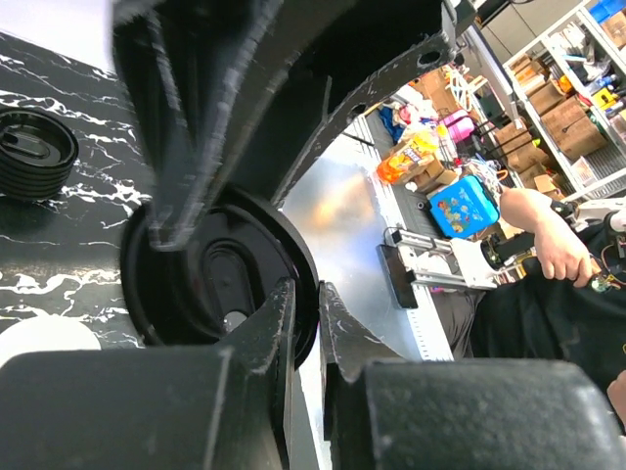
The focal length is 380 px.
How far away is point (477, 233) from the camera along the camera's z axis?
284.3 cm

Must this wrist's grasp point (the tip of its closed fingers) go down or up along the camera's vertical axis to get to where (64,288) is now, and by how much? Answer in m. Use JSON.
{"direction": "down", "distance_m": 0.040}

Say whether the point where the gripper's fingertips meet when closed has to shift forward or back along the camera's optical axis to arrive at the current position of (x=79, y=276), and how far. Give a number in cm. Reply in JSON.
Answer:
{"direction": "forward", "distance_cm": 32.1}

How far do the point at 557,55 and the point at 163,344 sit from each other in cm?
448.3

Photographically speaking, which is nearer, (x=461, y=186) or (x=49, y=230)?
(x=49, y=230)

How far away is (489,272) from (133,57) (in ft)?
3.695

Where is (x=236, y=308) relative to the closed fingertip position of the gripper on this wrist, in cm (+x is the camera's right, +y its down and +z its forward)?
(-3.2, 1.1, 1.4)

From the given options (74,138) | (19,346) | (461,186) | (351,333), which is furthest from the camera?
(461,186)

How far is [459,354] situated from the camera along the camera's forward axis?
0.979m

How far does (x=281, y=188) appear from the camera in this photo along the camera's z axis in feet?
0.502

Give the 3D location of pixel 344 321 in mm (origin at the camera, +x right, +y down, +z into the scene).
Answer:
(8, 21, 98)

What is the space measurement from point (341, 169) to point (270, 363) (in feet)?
3.109

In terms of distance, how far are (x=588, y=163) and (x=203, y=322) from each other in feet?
13.057

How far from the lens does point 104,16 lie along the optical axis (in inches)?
26.80

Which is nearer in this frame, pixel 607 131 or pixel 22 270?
pixel 22 270

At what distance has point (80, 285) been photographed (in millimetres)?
466

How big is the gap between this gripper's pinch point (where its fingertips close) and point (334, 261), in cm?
64.5

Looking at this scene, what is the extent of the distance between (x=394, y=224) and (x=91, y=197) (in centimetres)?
72.6

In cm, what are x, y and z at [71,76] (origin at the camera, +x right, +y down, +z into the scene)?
(-38.5, -25.7, 59.9)

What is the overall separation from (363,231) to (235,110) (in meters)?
0.810

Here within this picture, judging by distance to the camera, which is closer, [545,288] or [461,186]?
[545,288]

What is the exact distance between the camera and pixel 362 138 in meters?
1.160

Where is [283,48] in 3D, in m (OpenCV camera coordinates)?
(-0.009, -0.054, 0.108)

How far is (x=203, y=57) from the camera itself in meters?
0.125

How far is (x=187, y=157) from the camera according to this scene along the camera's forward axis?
12.9 centimetres

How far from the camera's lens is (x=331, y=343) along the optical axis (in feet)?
0.272

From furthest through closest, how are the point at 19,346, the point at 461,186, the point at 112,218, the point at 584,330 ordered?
the point at 461,186, the point at 584,330, the point at 112,218, the point at 19,346
